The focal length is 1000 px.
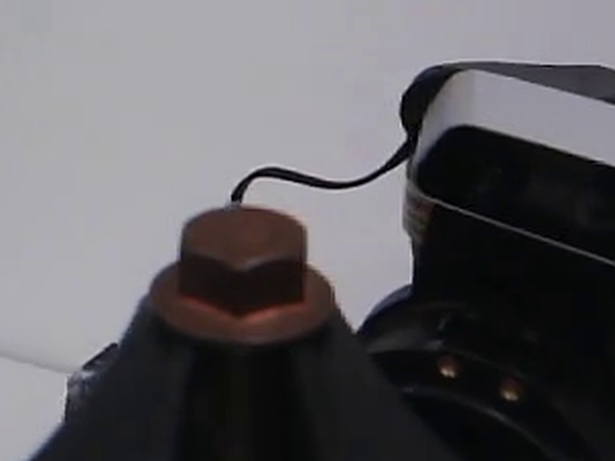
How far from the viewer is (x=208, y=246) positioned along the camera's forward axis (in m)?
0.108

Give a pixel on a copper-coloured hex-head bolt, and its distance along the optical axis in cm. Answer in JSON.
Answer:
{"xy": [240, 279], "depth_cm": 10.6}

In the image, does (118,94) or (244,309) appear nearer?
(244,309)

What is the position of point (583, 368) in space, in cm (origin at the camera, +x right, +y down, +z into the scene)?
(5.7, 2.8, 22.5)

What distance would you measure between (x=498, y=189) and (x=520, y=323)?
0.035 metres

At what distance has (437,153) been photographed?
204 millimetres

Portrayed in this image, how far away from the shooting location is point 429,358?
204 mm

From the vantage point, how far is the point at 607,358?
231 mm

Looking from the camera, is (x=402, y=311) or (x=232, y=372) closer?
(x=232, y=372)

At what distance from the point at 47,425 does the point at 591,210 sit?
0.591 meters

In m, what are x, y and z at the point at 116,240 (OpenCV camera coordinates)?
(-0.144, 0.008, 0.756)

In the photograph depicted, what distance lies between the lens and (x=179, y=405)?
0.093 meters

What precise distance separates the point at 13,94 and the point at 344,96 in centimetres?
24.9

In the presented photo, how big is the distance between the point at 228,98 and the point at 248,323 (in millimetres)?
601

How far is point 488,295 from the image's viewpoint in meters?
0.231

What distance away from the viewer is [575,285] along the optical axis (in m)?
0.225

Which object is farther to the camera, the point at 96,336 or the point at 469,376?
the point at 96,336

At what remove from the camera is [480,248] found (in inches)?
8.91
